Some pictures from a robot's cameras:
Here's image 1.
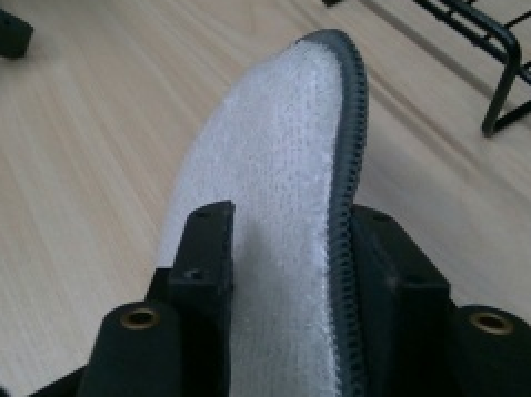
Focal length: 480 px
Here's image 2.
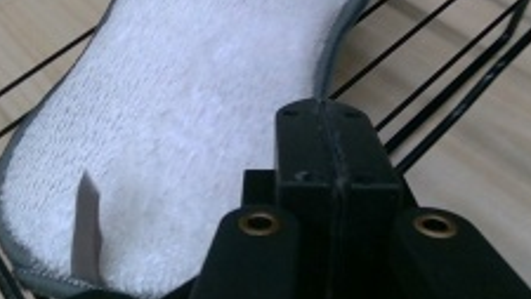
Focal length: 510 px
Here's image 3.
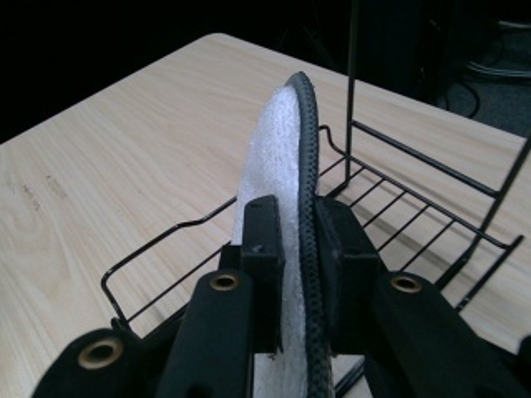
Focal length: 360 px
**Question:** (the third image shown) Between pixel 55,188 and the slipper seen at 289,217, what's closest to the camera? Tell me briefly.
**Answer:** It's the slipper seen at 289,217.

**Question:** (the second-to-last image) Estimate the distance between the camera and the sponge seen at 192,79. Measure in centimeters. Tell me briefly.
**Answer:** The camera is 15.5 centimeters from the sponge seen at 192,79.

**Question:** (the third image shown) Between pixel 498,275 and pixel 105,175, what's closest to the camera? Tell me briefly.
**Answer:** Pixel 498,275.

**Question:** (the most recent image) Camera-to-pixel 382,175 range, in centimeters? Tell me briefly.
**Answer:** 25.2 centimeters from the camera.

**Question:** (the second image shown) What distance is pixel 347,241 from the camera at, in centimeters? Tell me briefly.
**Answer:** About 7.7 centimeters from the camera.

